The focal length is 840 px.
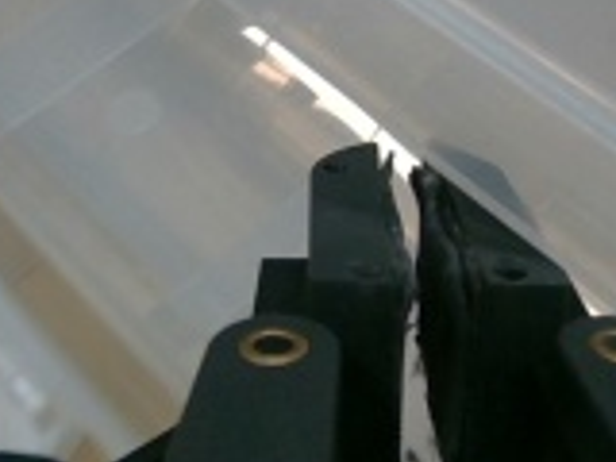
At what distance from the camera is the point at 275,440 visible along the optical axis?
2.51 inches

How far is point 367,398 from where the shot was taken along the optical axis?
0.08m

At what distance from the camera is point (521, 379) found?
82mm

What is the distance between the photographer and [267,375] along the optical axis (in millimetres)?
72

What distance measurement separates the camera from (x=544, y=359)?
3.20 inches

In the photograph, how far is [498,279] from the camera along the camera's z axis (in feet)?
0.27
